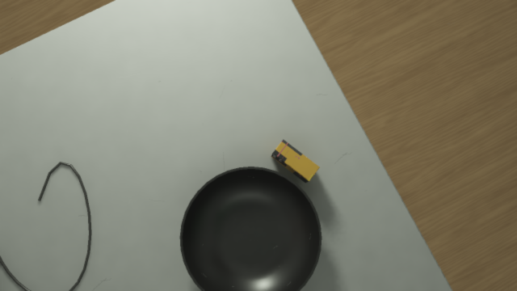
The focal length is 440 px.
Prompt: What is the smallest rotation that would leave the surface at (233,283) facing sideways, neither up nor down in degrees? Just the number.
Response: 53

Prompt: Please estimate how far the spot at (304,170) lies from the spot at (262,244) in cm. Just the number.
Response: 11.6

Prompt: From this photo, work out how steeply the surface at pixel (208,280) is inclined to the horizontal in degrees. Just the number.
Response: 51

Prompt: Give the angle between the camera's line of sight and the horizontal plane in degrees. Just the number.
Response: 82

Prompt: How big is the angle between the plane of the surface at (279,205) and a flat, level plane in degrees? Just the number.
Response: 28

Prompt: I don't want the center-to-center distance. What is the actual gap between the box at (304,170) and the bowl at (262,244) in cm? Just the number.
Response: 1.1

